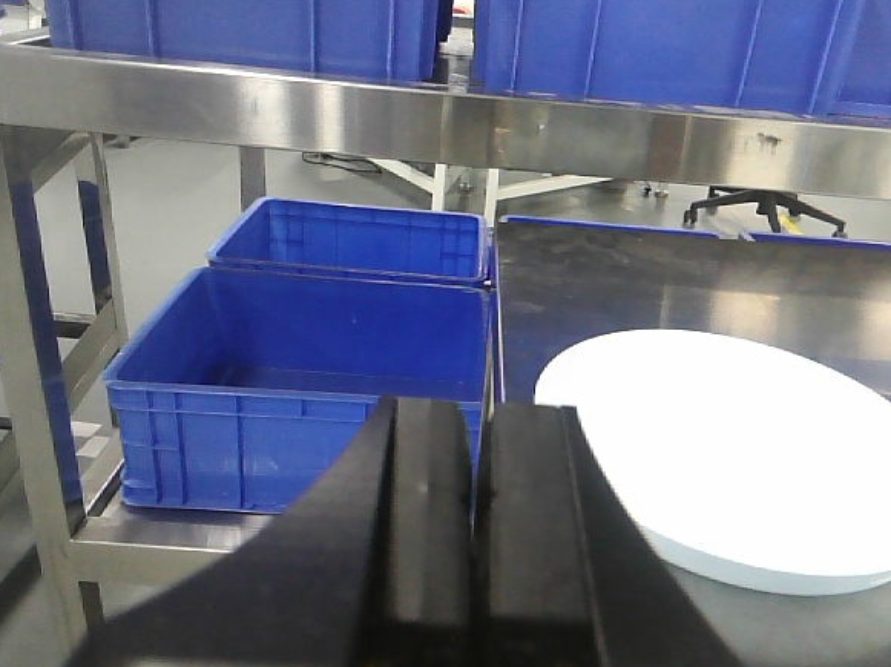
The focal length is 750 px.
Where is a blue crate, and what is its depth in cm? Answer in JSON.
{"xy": [741, 29], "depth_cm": 62.5}
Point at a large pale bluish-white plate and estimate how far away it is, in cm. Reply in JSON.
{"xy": [769, 474], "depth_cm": 32.4}
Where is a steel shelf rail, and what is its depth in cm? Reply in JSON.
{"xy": [46, 94], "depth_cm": 58.1}
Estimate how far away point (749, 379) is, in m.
0.40
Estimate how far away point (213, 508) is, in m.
0.90
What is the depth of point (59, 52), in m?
0.58
